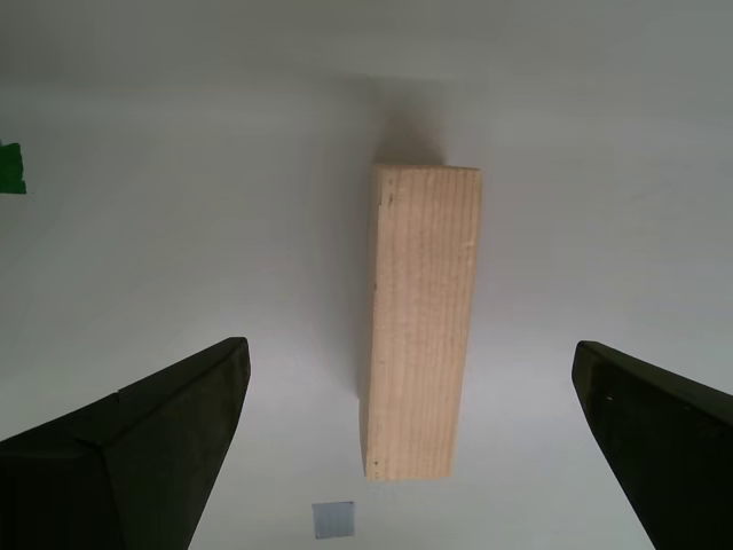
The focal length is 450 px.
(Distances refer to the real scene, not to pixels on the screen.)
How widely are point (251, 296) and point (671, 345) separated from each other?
23.3cm

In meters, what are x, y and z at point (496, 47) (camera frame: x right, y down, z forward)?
(0.054, -0.103, 0.196)

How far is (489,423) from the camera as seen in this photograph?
0.835ft

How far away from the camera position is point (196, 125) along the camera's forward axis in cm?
19.6

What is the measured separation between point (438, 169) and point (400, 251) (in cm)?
3.1

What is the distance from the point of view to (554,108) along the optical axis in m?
0.207

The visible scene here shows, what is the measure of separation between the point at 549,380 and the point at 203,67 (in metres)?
0.236

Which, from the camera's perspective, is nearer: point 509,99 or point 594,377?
point 594,377

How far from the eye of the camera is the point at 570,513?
27.8 cm

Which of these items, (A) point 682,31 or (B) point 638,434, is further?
(A) point 682,31

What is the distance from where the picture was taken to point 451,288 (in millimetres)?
160

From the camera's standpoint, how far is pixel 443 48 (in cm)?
19.5

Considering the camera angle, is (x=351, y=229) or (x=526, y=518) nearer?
(x=351, y=229)

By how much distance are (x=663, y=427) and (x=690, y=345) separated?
21.5cm

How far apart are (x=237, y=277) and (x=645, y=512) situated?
0.608ft

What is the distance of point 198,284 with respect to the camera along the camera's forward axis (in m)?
0.217

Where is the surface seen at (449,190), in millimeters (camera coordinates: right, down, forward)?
(25, -30, 151)

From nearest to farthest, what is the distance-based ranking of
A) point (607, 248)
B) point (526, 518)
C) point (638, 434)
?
point (638, 434)
point (607, 248)
point (526, 518)

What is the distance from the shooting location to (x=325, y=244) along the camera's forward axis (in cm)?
21.7

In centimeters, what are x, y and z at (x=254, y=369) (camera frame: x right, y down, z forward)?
(-6.3, 4.8, 23.3)

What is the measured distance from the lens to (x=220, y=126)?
0.197 meters

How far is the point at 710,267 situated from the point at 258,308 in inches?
9.47

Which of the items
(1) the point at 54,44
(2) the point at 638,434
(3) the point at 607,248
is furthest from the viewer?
(3) the point at 607,248
